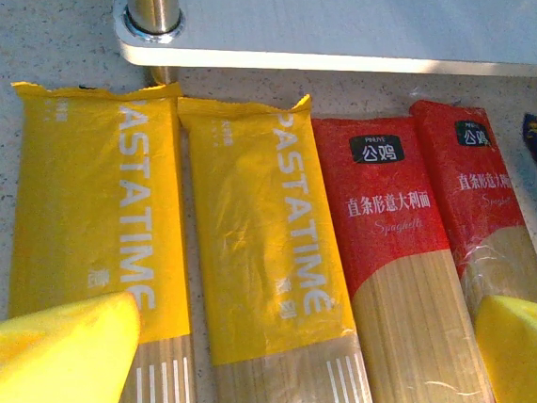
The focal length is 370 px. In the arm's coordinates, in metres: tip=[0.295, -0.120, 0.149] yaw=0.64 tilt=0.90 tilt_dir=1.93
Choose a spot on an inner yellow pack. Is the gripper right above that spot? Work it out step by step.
Inner yellow pack: pixel (276, 298)
Spot straight below the gripper: (235, 320)
Gap right in the image ~ 0.022 m
Gap up in the image ~ 0.012 m
Image right, in the arm's axes = (cos(yaw), sin(yaw)) = (cos(0.64), sin(0.64)) = (0.802, 0.597)
Image up, in the arm's axes = (-sin(yaw), cos(yaw)) = (-0.597, 0.802)
Move = gap right * image right + gap up * image up = 0.022 * (0.802, 0.597) + 0.012 * (-0.597, 0.802) = (0.010, 0.023) m
Target = tip + move = (0.295, -0.120) + (0.010, 0.023) = (0.305, -0.097) m
Length of the move = sqrt(0.010**2 + 0.023**2) = 0.025 m
Lined up (within 0.02 m)? 0.025 >= 0.02, so no
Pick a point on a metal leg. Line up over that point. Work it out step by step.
Metal leg: pixel (153, 14)
Spot straight below the gripper: (235, 320)
Gap right in the image ~ -0.060 m
Gap up in the image ~ 0.139 m
Image right, in the arm's axes = (cos(yaw), sin(yaw)) = (cos(0.64), sin(0.64)) = (0.802, 0.597)
Image up, in the arm's axes = (-sin(yaw), cos(yaw)) = (-0.597, 0.802)
Move = gap right * image right + gap up * image up = -0.060 * (0.802, 0.597) + 0.139 * (-0.597, 0.802) = (-0.131, 0.076) m
Target = tip + move = (0.295, -0.120) + (-0.131, 0.076) = (0.164, -0.044) m
Length of the move = sqrt((-0.131)**2 + 0.076**2) = 0.151 m
Already lined up (within 0.02 m)? 0.151 >= 0.02, so no
